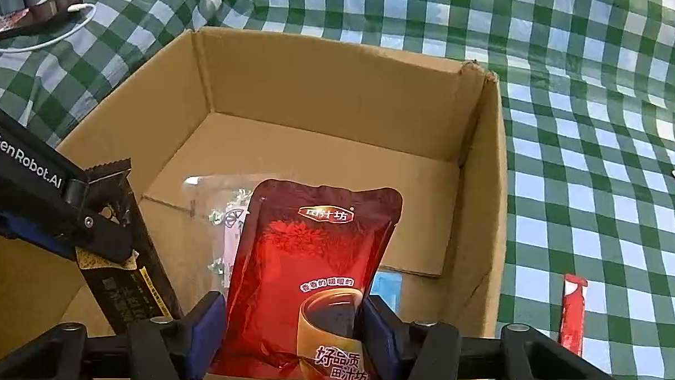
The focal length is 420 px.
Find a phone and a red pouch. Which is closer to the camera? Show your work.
Phone: at (33, 19), depth ≈ 36.3 cm
Red pouch: at (312, 247), depth ≈ 16.5 cm
Depths: 16.5 < 36.3
Closer to the camera: red pouch
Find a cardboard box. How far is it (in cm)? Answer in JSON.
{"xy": [309, 110], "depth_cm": 39.8}
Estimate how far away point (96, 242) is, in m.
0.188
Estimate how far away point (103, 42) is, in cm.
40.7
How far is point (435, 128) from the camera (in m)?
0.353
